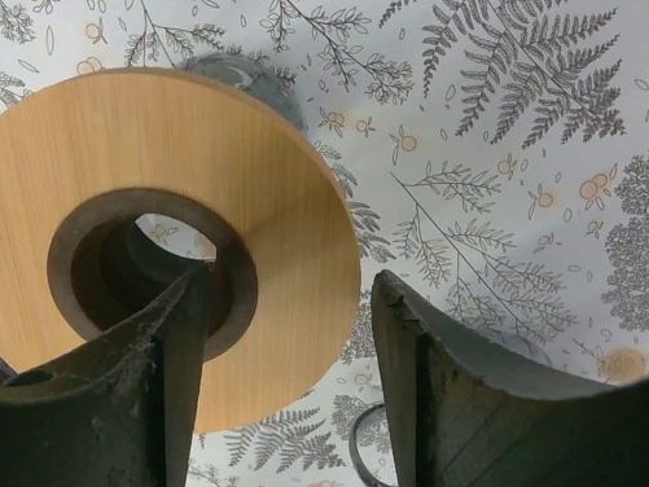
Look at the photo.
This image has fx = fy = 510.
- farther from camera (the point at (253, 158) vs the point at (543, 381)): The point at (253, 158).
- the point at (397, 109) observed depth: 26.7 cm.
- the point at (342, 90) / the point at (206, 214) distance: 15.0 cm.
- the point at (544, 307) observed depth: 33.4 cm.
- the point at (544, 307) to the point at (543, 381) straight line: 28.5 cm.
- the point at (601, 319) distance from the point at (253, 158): 29.8 cm.
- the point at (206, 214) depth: 13.5 cm.
